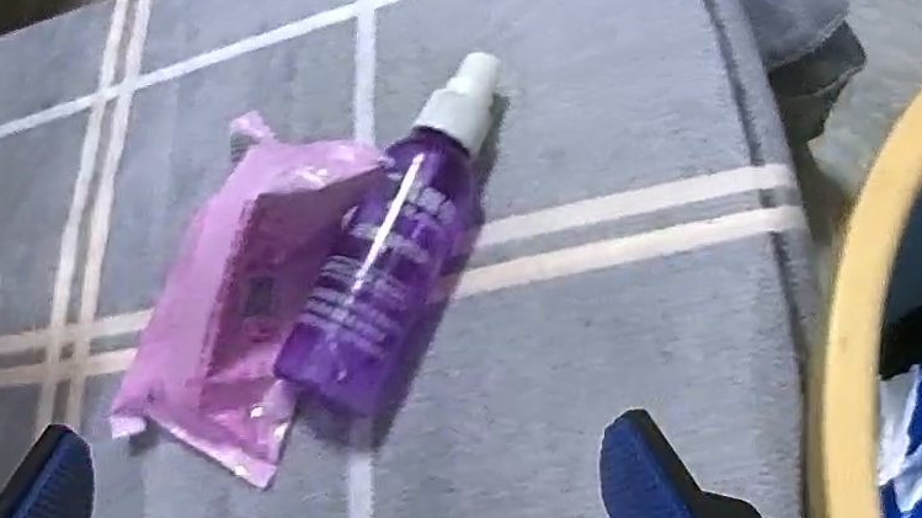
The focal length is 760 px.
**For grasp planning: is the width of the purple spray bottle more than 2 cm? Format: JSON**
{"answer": true}

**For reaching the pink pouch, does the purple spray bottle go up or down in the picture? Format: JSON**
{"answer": "up"}

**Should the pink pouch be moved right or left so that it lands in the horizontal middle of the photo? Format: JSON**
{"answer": "right"}

